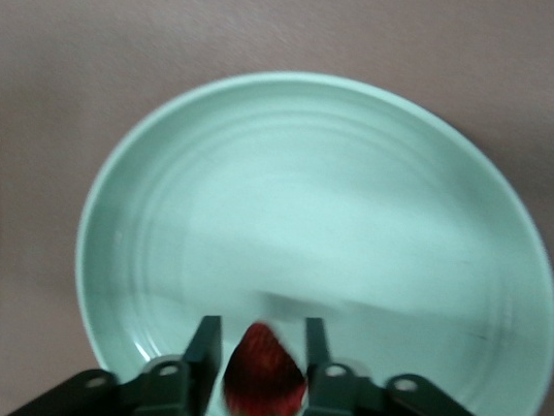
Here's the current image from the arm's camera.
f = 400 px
- the surface at [55, 206]/the plate at pixel [316, 188] closer to camera: plate at pixel [316, 188]
- the strawberry at pixel [264, 374]/the surface at [313, 43] closer to camera: strawberry at pixel [264, 374]
- the surface at [311, 95]/the surface at [149, 373] closer to camera: surface at [149, 373]
- the surface at [207, 304]/the surface at [473, 94] closer to camera: surface at [473, 94]
- depth reading for the surface at [424, 2] (centimetres): 14.4
